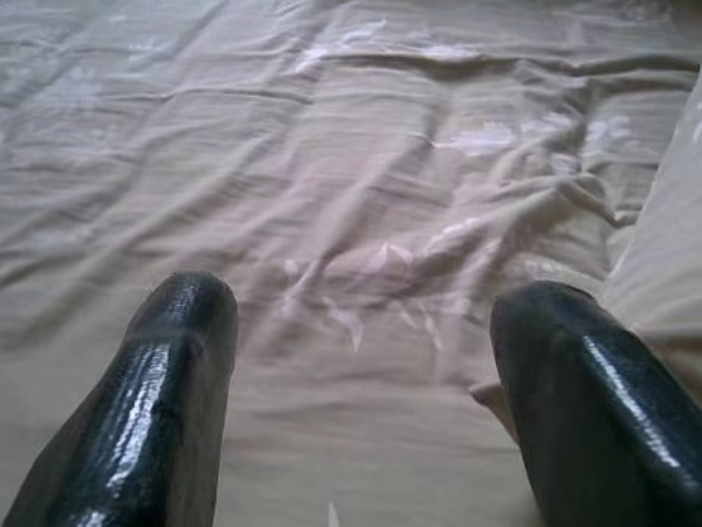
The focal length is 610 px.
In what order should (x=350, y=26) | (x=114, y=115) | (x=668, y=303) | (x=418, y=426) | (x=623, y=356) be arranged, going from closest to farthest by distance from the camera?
(x=623, y=356), (x=668, y=303), (x=418, y=426), (x=114, y=115), (x=350, y=26)

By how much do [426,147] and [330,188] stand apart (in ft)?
0.361

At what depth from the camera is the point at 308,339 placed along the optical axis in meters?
0.414

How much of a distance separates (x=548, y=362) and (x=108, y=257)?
1.429 feet

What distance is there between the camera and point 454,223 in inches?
19.36

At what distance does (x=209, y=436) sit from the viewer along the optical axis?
8.0 centimetres

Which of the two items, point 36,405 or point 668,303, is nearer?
point 668,303

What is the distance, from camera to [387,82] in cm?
64.0

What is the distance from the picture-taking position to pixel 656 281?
1.144 feet

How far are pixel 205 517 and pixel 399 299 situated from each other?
14.30 inches

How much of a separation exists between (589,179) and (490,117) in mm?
119

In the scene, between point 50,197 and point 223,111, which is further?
point 223,111

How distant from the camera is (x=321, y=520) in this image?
33.1 cm

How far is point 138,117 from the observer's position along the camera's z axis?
591mm

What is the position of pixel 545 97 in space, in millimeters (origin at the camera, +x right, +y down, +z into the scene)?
(199, -169, 619)

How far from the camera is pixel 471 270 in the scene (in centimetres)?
45.3

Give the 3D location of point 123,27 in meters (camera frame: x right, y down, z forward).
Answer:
(-0.275, -0.286, 0.715)

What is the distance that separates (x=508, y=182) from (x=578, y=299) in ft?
1.512

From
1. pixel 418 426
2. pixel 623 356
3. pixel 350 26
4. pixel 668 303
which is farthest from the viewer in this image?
pixel 350 26

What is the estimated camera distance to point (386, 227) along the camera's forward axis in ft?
1.600

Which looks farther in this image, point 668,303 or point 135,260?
point 135,260

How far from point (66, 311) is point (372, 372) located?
22.6cm

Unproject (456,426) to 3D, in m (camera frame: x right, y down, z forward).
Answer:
(0.066, 0.101, 0.373)
